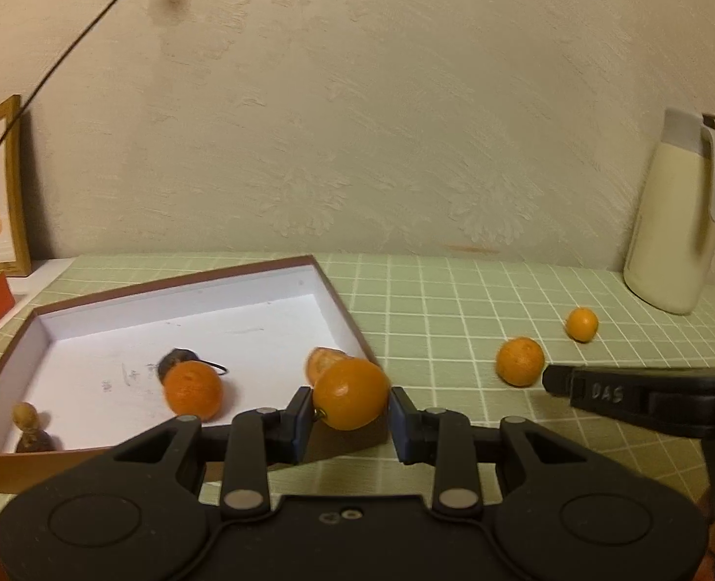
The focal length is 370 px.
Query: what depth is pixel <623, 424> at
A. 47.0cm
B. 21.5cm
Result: B
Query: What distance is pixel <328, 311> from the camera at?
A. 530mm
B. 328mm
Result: B
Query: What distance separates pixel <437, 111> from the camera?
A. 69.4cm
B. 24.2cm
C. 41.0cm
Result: C
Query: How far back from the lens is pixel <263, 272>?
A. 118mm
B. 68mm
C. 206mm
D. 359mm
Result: D
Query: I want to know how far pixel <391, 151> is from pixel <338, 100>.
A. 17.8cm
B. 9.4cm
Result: B
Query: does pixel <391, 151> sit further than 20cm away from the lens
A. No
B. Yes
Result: B
